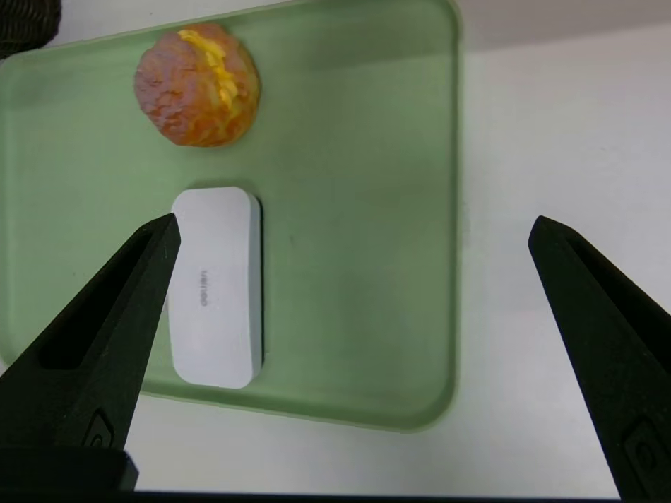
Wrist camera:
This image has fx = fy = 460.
Q1. What distance is there between the green tray at x=342, y=159 and the small crackled bun at x=194, y=80?
A1. 0.101 metres

Q2. With the gripper opened to 0.04 metres, will the small crackled bun fit between the fingers? Answer yes or no.
A2. no

